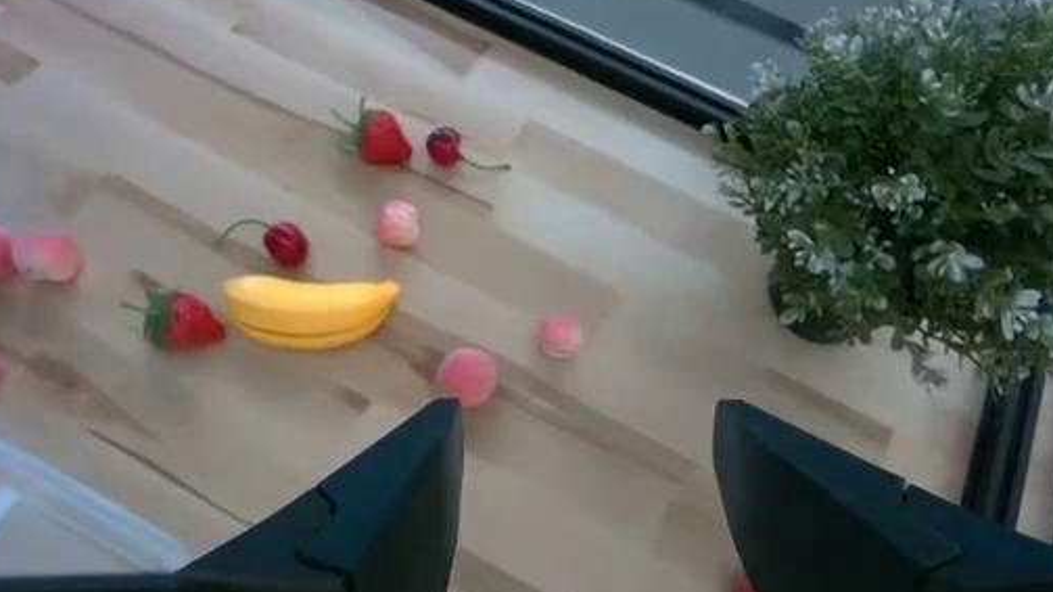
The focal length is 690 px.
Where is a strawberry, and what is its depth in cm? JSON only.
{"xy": [180, 327], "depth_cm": 36.0}
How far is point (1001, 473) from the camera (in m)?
0.384
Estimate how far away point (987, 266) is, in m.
0.275
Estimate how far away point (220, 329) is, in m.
0.383
